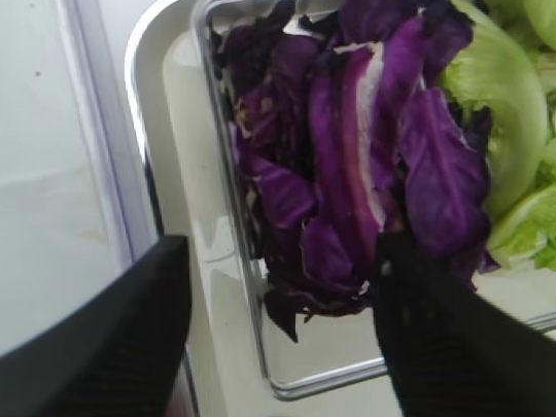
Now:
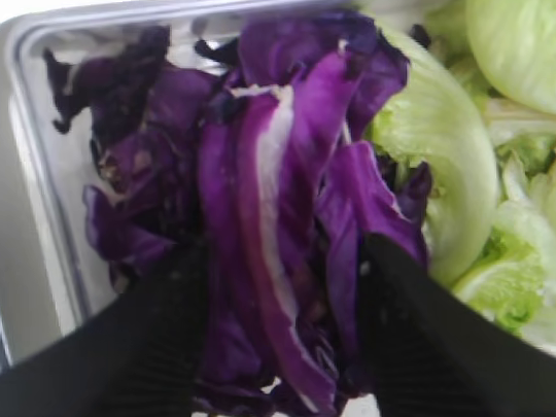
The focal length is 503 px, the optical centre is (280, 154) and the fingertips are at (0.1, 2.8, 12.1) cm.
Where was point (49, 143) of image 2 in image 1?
[214, 86]
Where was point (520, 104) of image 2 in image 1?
out of view
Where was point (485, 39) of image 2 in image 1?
[536, 1]
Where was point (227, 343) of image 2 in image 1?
[326, 248]
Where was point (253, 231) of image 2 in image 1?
[353, 153]
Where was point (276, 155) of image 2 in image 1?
[371, 94]
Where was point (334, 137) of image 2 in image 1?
[414, 82]
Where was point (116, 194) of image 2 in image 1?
[246, 131]
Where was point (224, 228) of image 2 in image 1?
[329, 153]
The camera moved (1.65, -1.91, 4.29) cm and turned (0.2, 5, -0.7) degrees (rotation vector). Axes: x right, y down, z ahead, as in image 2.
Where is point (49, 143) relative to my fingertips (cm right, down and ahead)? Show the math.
Match in image 1: (214, 86)
Lens distortion: small
Without the rotation = (214, 86) rotated by (-0.2, -5, 0.7) degrees = (170, 86)
Parallax in x = 170 − 49 = 121 px
Pixels from centre = 170 − 280 = -110 px
Depth = (focal length × move right − pixels from centre × move ahead) / parallax = (503 × 1.65 − (-110) × 4.29) / 121 = (829.95 − (-471.9)) / 121 = 1301.85 / 121 = 10.8 cm
Right of the camera = (x − centre x) × depth / focal length = (49 − 280) × 10.8 / 503 = -5.0 cm
Down from the camera = (y − centre y) × depth / focal length = (143 − 154) × 10.8 / 503 = -0.2 cm
From the fingertips = (right, down, depth) − fingertips = (-5.0, -0.2, 10.8) − (0.1, 2.8, 12.1) = (-5.1, -3.0, -1.3) cm
If I closed now, would that point be between the fingertips? no
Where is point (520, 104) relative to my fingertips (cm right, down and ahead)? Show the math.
Match in image 1: out of view, so can't triangulate
Depth ≈ 15.3 cm
Right of the camera = (x − centre x) × depth / focal length = (520 − 280) × 15.3 / 503 = 7.3 cm
Down from the camera = (y − centre y) × depth / focal length = (104 − 154) × 15.3 / 503 = -1.5 cm
From the fingertips = (right, down, depth) − fingertips = (7.3, -1.5, 15.3) − (0.1, 2.8, 12.1) = (7.2, -4.3, 3.2) cm
If I closed now, would that point be between the fingertips? no
